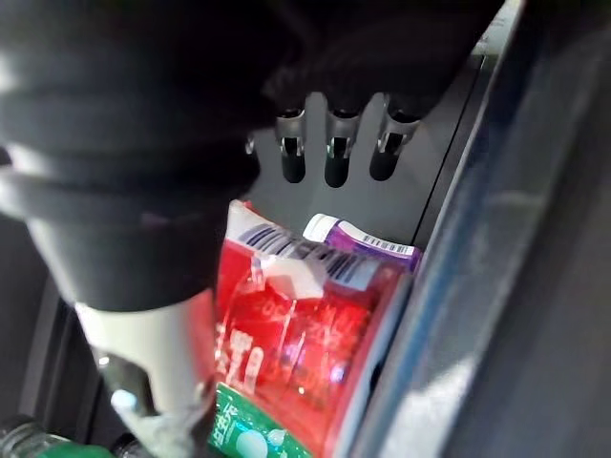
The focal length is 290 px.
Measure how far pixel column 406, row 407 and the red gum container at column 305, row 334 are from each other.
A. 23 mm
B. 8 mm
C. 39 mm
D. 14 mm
C
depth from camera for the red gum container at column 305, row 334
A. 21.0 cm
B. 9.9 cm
B
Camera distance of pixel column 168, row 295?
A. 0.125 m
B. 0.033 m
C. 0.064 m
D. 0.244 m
C
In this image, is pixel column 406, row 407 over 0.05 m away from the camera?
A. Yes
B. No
A
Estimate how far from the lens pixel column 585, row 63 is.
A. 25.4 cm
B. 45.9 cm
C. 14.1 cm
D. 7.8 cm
D
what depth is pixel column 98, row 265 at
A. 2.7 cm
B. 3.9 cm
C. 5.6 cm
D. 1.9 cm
C
